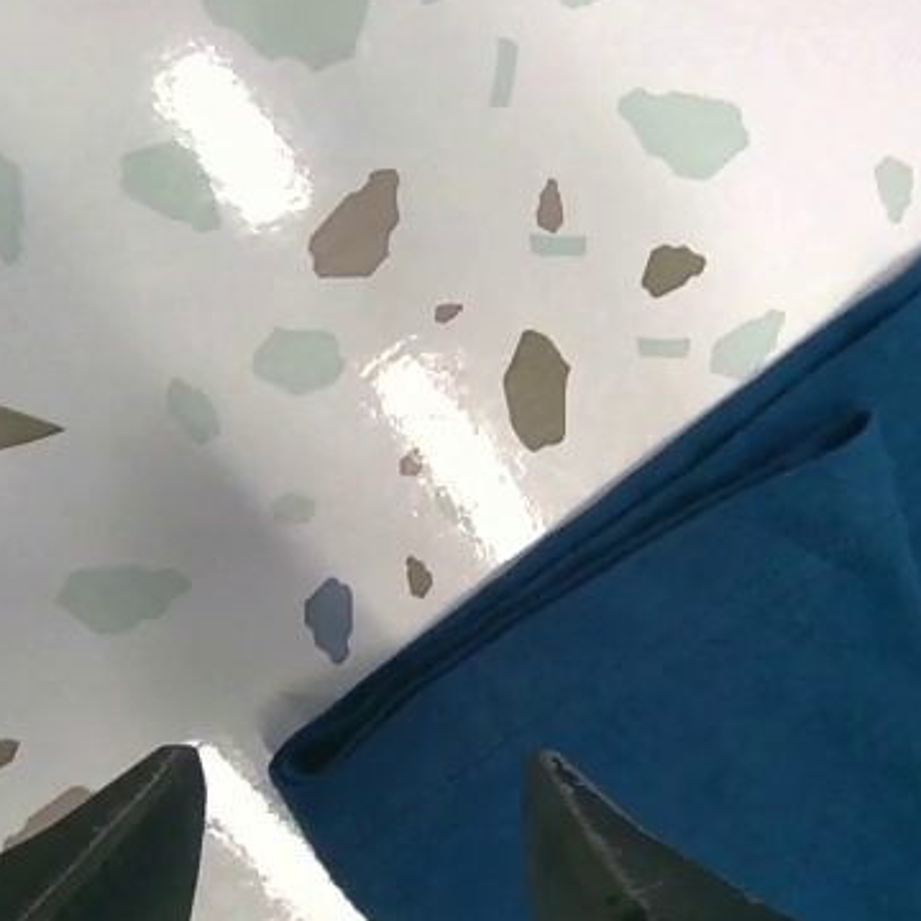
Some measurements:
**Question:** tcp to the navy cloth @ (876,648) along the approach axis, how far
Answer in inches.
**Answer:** The axial distance from the jaws to the navy cloth @ (876,648) is 1.9 inches.

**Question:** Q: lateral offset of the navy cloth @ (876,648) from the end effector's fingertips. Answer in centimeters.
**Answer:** Seen from the wrist camera, the navy cloth @ (876,648) is offset from the fingertips by 10.4 centimeters right.

